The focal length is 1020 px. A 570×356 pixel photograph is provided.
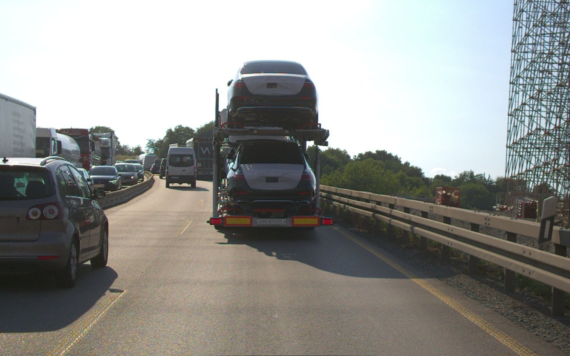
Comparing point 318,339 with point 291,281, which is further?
point 291,281

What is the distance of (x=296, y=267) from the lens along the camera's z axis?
15.1 meters

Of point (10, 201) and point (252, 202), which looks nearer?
point (10, 201)

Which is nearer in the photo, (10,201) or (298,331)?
(298,331)

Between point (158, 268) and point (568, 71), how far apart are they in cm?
3732

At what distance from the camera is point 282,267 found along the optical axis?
15.1 meters

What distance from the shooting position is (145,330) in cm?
920

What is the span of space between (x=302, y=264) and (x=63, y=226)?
5100 millimetres

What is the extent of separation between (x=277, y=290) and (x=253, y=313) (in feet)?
6.41

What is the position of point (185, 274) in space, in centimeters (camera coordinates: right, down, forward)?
(-132, 136, 1384)

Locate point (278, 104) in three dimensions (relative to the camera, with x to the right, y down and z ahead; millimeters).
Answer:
(-83, -1362, 20045)

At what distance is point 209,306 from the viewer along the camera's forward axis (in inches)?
429

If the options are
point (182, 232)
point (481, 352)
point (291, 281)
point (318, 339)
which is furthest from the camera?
point (182, 232)

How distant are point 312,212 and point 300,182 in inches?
30.7

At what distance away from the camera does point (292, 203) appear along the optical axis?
789 inches

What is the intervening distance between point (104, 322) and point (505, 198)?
48686 millimetres

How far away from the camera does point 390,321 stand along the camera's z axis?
394 inches

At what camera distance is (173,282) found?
1311cm

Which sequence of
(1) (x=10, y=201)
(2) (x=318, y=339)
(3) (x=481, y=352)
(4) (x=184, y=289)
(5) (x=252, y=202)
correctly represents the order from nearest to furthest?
(3) (x=481, y=352), (2) (x=318, y=339), (1) (x=10, y=201), (4) (x=184, y=289), (5) (x=252, y=202)

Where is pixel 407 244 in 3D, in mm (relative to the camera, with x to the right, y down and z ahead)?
(2375, 1323, 19363)

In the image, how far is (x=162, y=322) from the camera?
971cm

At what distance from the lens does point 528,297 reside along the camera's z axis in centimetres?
1195

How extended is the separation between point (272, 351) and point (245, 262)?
776 cm
